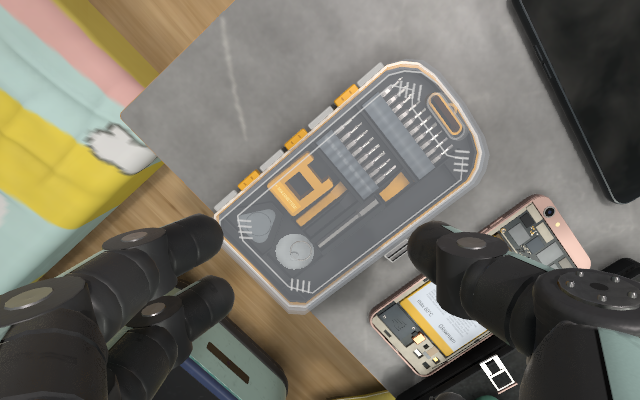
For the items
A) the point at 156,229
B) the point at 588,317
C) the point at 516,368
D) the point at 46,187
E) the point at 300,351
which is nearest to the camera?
the point at 588,317

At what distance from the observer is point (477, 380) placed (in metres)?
0.249

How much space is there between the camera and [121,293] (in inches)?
3.82

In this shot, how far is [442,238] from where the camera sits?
128 mm

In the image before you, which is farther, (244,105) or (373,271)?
(373,271)

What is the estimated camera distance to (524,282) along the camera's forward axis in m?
0.095

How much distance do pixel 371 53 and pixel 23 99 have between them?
58.9cm

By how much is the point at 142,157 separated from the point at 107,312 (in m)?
0.548

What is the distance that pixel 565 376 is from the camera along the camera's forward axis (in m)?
0.062

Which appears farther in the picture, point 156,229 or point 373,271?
point 373,271

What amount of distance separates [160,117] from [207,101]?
0.032 m

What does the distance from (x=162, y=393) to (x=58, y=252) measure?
367mm

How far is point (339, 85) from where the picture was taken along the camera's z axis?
0.210m

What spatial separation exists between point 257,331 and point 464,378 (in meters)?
0.828

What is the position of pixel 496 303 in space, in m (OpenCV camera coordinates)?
(0.052, 0.031, 0.099)

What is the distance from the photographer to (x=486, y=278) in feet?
0.342

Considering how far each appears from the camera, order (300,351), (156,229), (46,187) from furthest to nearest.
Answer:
1. (300,351)
2. (46,187)
3. (156,229)

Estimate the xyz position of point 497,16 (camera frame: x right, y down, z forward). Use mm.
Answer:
(107, -111, 201)

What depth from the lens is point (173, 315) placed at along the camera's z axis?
0.126 m

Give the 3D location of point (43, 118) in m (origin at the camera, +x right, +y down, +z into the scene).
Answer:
(-0.439, -0.130, 0.531)

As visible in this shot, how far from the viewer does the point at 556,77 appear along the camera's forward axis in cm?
20.3

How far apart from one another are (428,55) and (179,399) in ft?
2.693

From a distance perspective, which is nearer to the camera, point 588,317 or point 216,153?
point 588,317
